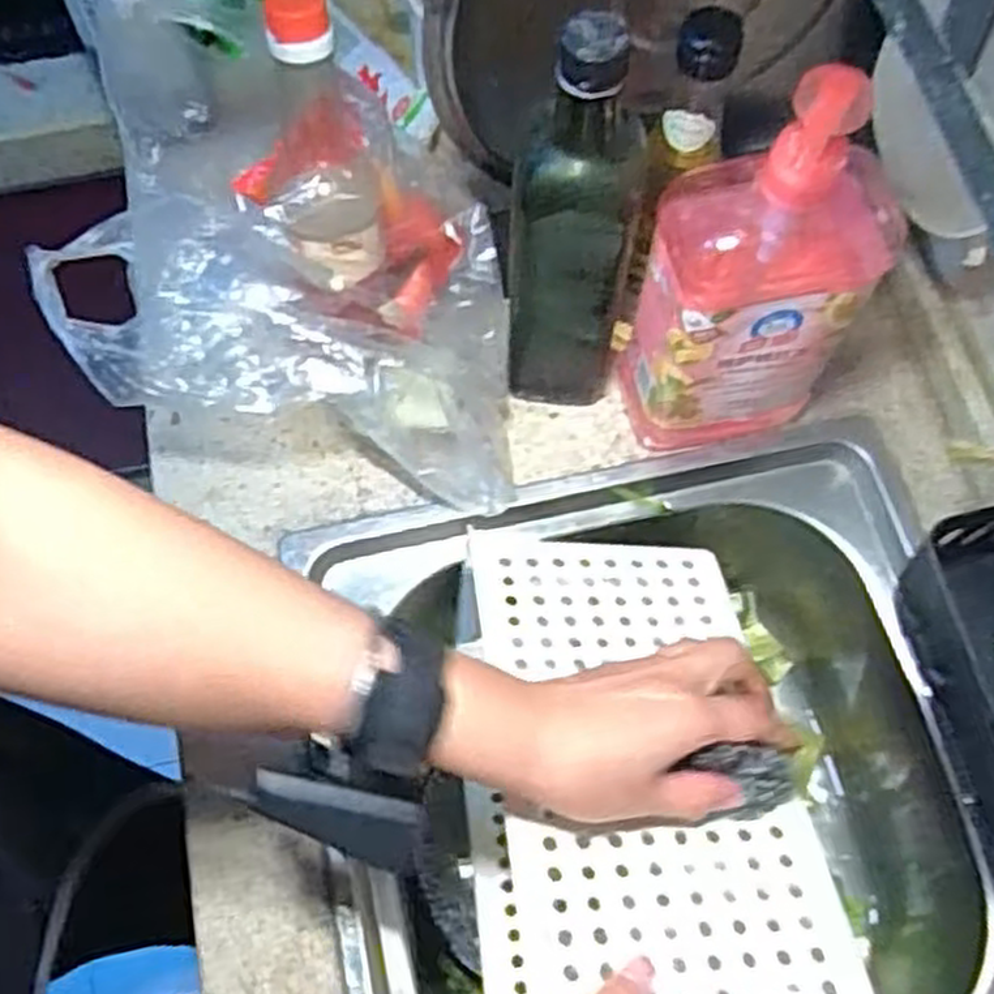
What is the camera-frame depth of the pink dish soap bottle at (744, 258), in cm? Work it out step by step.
Edge pixels: (868, 79), (641, 444)
Real size parallel to the image plane ≈ 24.4 cm
Size in the image = sqrt((868 - 641)^2 + (444 - 79)^2) = 430 px
Focal length ≈ 980 px
Depth = focal length * real size / size in the image = 980 * 24.4 / 430 = 55.6 cm
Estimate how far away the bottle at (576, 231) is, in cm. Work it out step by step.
Edge pixels: (604, 9), (539, 403)
Real size parallel to the image plane ≈ 22.7 cm
Size in the image = sqrt((604 - 539)^2 + (403 - 9)^2) = 399 px
Depth = focal length * real size / size in the image = 980 * 22.7 / 399 = 55.8 cm
